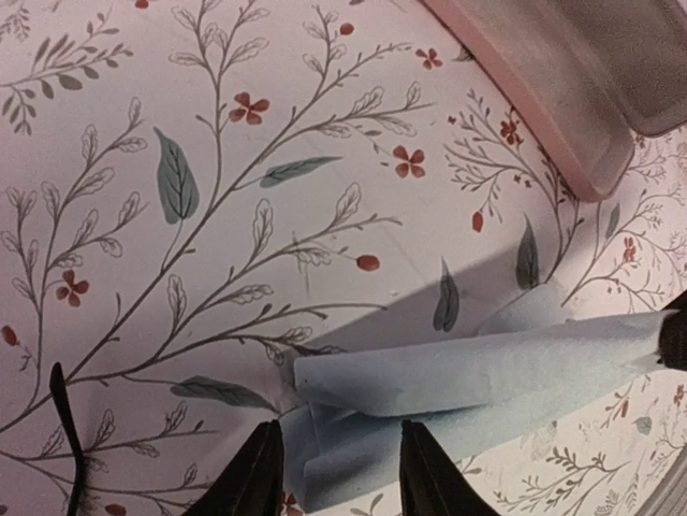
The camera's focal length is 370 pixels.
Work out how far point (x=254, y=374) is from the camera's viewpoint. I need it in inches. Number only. 4.3
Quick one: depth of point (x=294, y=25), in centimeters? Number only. 13.0
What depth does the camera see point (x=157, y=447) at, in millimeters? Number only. 99
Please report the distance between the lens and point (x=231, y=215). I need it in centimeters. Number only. 11.5
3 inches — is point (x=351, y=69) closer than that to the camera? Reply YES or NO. NO
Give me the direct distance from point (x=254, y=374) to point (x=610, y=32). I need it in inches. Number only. 9.5
